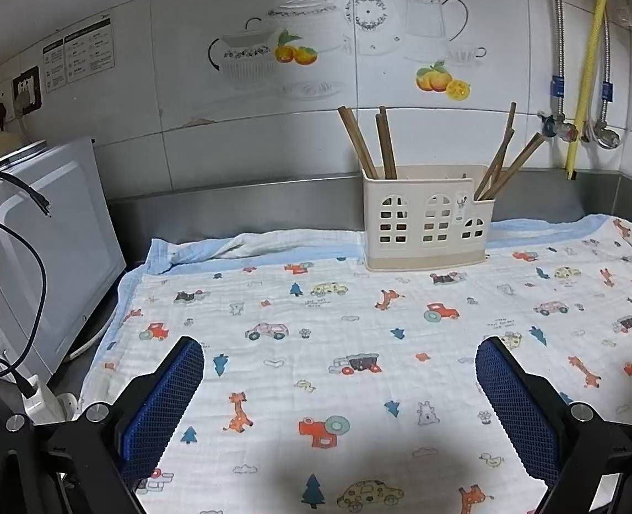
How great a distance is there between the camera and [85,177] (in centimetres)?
42.0

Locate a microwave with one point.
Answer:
(38, 240)

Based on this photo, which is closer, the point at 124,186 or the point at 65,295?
the point at 65,295

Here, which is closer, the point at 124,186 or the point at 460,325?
the point at 460,325

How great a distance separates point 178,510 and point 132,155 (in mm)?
543

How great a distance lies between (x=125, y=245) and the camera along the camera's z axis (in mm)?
577

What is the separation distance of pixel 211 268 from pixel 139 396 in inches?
18.85

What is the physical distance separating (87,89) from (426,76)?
59.6 cm

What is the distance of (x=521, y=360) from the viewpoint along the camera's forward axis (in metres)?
0.315

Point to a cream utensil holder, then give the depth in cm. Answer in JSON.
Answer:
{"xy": [425, 233], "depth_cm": 46.2}

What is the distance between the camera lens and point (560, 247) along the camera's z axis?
19.79 inches

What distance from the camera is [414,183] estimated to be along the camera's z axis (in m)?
0.421

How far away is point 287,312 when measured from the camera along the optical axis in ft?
1.411

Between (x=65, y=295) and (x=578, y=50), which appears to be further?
(x=578, y=50)

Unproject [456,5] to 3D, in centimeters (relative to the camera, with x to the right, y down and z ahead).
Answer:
(22.6, -41.6, 41.3)

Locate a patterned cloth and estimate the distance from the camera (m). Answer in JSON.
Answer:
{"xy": [363, 328], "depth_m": 0.394}

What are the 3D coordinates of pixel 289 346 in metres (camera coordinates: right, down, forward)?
(-0.032, 0.102, 0.380)

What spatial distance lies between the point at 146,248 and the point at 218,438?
1.383 feet

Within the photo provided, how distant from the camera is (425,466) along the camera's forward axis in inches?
9.27

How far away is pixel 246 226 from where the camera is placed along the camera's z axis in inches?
22.47
